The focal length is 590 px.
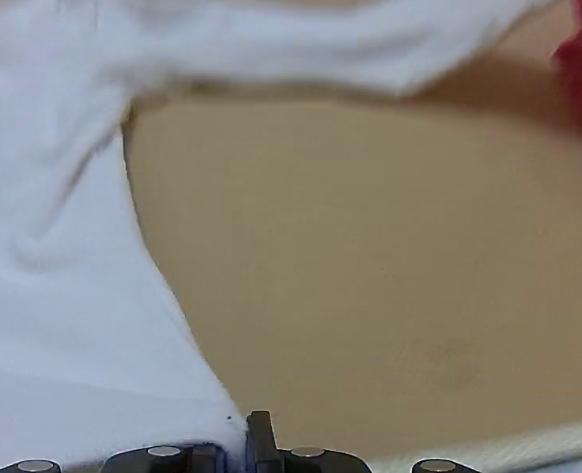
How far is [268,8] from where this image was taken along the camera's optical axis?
0.486m

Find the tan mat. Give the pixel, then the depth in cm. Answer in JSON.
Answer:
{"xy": [401, 246], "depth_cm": 32.2}

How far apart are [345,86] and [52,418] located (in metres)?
0.308

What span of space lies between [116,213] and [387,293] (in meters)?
0.150

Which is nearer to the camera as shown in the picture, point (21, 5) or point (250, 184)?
point (250, 184)

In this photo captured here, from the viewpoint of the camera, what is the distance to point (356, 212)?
33.9 centimetres

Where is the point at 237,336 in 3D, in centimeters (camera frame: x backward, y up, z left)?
(-27.6, -4.7, 2.5)

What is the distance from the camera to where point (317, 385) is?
0.854ft

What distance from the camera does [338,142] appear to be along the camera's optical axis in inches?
15.02

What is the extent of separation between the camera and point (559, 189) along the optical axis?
14.47 inches

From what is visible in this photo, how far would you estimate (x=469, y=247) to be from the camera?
1.067 feet

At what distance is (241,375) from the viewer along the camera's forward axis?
10.27 inches

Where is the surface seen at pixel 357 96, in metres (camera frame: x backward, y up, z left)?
(-0.422, 0.102, -0.049)

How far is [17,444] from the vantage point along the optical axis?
8.36 inches

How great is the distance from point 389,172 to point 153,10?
24.5cm

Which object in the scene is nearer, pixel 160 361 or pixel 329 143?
pixel 160 361

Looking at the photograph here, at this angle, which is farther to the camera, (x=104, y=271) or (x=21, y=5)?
(x=21, y=5)

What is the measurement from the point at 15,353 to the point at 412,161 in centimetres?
26.1
